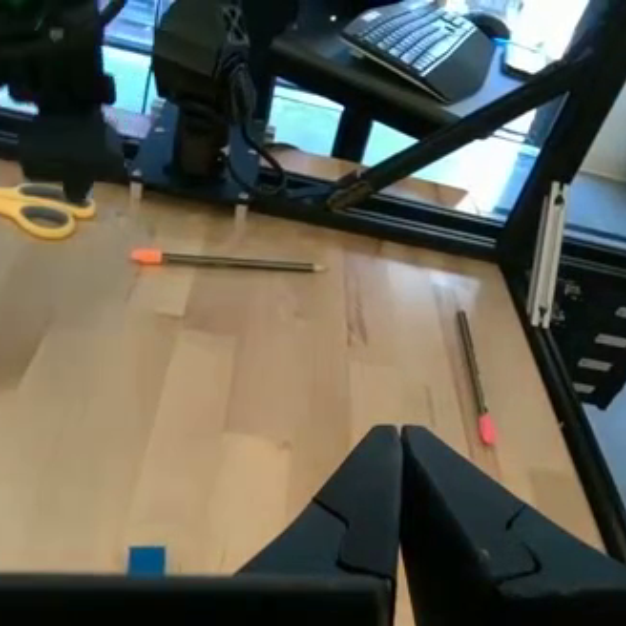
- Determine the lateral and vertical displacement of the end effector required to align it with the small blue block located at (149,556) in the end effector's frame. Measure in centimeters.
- 12.3 cm left and 17.8 cm down.
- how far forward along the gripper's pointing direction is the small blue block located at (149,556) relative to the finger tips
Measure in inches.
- 7.7 in.
